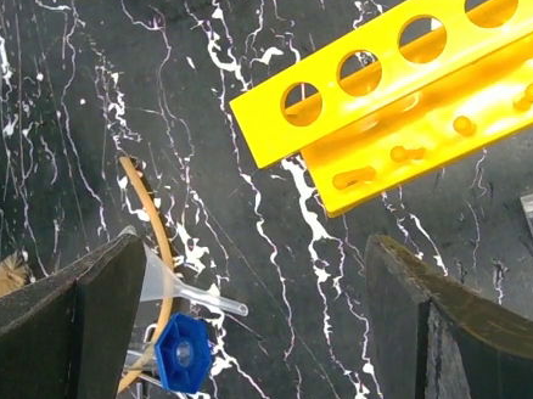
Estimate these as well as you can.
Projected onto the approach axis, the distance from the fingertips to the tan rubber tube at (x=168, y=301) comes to 4in.
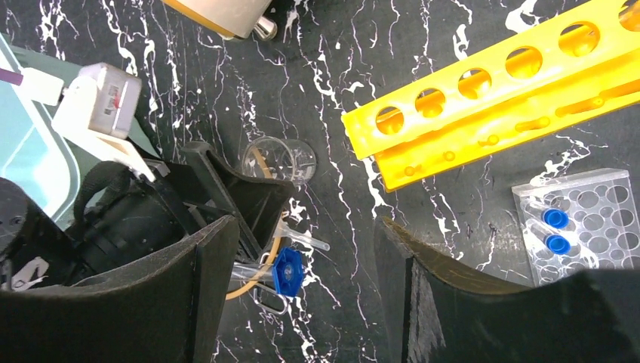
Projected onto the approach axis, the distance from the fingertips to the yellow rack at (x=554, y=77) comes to 4in.
